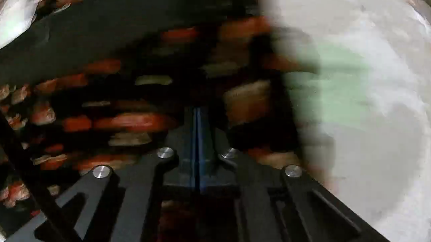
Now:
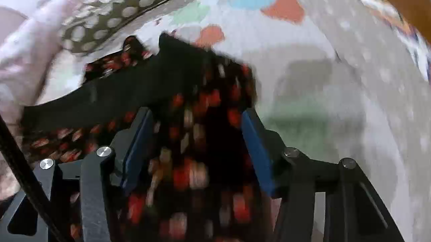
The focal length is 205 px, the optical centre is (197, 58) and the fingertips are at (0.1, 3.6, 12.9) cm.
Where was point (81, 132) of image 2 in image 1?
[27, 90]
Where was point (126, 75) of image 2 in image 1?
[95, 3]
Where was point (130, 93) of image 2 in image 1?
[102, 26]
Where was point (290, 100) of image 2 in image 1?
[318, 43]
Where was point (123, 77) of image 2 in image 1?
[90, 6]
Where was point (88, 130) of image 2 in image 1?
[35, 87]
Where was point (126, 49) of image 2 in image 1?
out of view
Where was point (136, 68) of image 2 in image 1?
out of view
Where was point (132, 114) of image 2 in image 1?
[104, 61]
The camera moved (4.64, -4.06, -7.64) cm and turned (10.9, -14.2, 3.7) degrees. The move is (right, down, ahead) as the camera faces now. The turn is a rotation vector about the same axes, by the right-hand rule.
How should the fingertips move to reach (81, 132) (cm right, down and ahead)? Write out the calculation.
Match in image 1: (27, 90)
Lens distortion: too large to triangulate
Estimated depth ≈ 27.1 cm
Right of the camera ≈ -18.4 cm
Down from the camera ≈ 11.9 cm
From the fingertips = (right, down, depth) - fingertips = (-18.4, 11.9, 27.1) - (0.1, 3.6, 12.9) = (-18.5, 8.3, 14.2) cm
If I closed now, would that point be between the fingertips? no
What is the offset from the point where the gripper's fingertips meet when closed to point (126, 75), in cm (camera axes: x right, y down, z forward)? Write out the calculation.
Match in image 1: (95, 3)
Lens distortion: too large to triangulate
Estimated depth ≈ 32.0 cm
Right of the camera ≈ -11.5 cm
Down from the camera ≈ 2.8 cm
From the fingertips = (right, down, depth) - fingertips = (-11.5, 2.8, 32.0) - (0.1, 3.6, 12.9) = (-11.6, -0.8, 19.1) cm
If I closed now, would that point be between the fingertips? no
